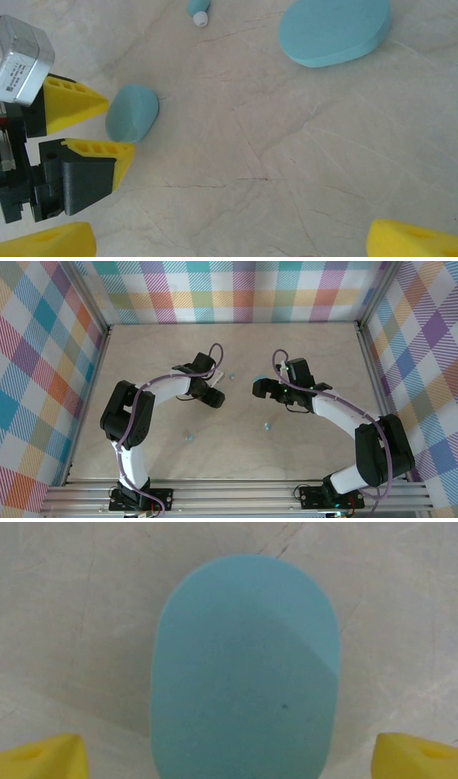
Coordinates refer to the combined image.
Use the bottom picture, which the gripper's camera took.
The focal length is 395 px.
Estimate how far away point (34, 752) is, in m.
0.077
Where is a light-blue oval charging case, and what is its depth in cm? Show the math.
Pixel: (247, 684)
Opposite edges: (150, 682), (337, 695)
Span in the image = √((337 - 150)² + (695 - 682)²) = 187 px
Real span ≈ 4.1 cm
Depth = focal length × real span / span in the image = 395 × 4.1 / 187 = 8.7 cm
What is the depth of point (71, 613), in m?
0.103
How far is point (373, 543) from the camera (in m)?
0.107
